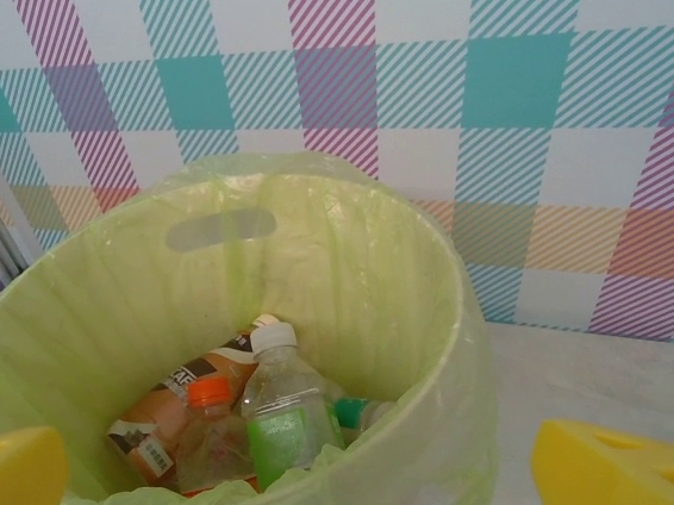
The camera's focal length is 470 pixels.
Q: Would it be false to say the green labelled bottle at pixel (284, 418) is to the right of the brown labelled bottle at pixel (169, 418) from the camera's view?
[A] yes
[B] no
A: [B]
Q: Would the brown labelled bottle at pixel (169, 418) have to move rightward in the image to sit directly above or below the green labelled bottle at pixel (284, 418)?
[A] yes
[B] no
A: [A]
